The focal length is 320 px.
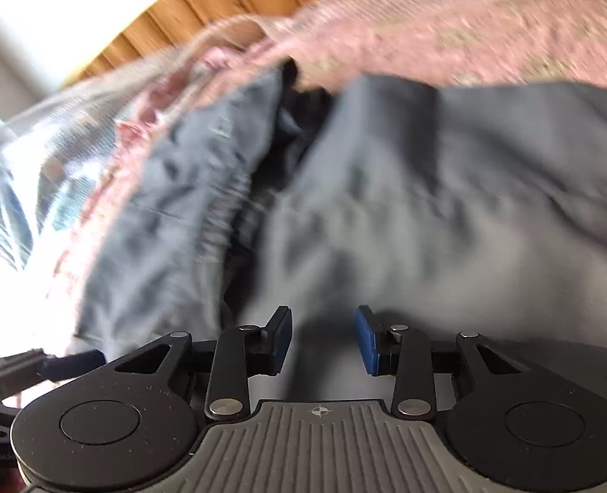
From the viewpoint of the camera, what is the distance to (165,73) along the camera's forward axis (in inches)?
19.78

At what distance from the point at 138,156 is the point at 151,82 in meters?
0.170

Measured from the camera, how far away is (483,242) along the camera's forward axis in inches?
5.32

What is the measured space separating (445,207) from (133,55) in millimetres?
681

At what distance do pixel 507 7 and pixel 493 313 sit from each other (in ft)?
1.233

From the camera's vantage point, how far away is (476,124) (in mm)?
173

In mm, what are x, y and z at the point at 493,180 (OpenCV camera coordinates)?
(103, -36, 149)

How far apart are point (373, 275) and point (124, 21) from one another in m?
0.671

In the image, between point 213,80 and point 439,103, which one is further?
point 213,80

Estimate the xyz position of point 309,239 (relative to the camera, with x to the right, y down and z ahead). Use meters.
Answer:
(0.003, -0.004, 0.173)

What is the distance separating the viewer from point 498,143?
16.0 cm

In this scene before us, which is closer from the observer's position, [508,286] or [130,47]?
[508,286]

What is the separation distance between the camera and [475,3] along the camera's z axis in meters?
0.268

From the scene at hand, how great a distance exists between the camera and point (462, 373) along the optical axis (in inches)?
2.81

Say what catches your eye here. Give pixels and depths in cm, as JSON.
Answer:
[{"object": "grey cloth", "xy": [466, 186], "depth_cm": 15.6}]

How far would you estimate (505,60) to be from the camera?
0.201 meters

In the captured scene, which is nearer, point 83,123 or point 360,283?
point 360,283

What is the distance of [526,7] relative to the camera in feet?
0.743
